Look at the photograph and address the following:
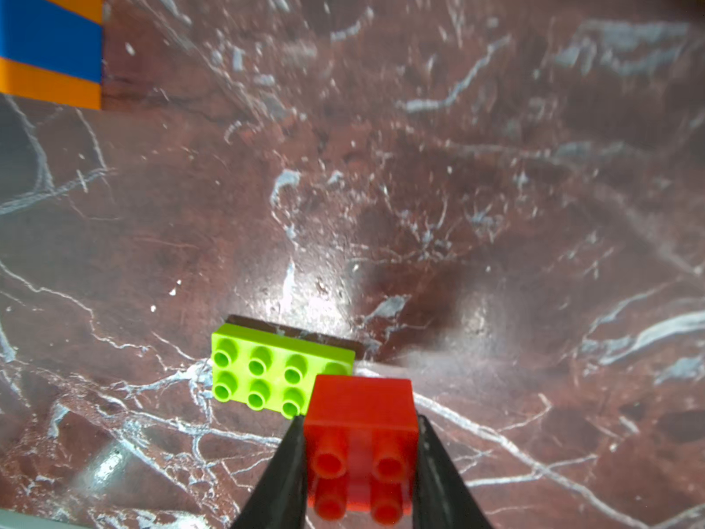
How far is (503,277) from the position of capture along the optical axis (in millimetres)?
113

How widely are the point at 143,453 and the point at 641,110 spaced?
0.902ft

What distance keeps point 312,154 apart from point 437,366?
9.7cm

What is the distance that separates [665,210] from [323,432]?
0.129 meters

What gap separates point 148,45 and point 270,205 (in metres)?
0.071

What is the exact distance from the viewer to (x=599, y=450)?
4.98 inches

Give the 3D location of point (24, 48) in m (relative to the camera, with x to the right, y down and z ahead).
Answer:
(-0.102, -0.063, 0.093)

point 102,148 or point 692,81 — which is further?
point 102,148

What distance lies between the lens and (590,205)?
0.101 meters

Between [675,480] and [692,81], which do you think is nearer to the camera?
[692,81]

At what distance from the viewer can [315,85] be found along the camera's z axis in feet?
0.348

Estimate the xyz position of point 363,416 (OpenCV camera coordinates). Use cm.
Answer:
(0.3, 4.0, 8.5)

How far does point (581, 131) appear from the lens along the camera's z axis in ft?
0.314

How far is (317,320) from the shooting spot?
0.435 feet

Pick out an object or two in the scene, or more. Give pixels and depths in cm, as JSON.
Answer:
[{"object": "red square brick", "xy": [360, 412], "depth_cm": 8.6}]

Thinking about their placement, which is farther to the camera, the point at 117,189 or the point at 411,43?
the point at 117,189

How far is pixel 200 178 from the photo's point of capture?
124 mm

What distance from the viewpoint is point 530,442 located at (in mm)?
131
